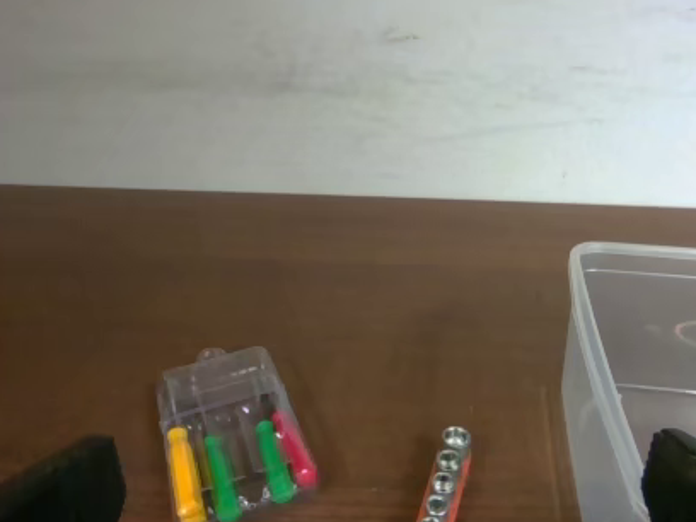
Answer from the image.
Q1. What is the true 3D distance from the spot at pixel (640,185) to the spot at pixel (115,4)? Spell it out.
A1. Fifty-eight centimetres.

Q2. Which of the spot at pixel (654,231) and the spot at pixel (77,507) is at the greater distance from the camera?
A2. The spot at pixel (654,231).

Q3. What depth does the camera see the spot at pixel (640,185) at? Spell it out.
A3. Fifty-nine centimetres.

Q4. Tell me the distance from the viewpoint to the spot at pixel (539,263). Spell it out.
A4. Forty-nine centimetres.

